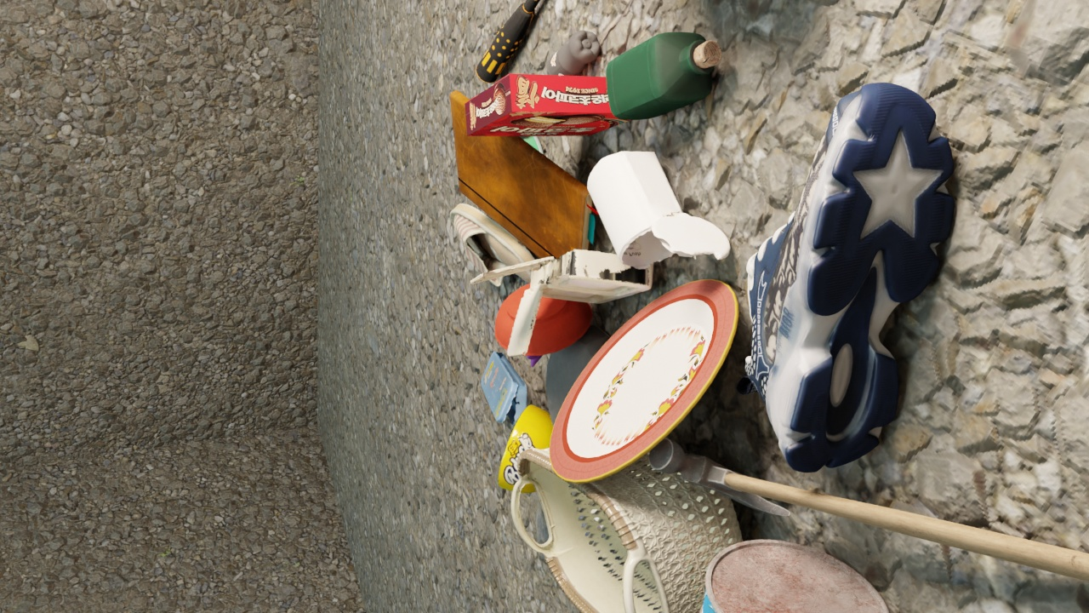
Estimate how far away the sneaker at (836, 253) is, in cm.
55.5
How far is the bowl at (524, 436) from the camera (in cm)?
104.4
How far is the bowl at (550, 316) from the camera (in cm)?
94.2
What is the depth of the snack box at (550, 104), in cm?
83.1
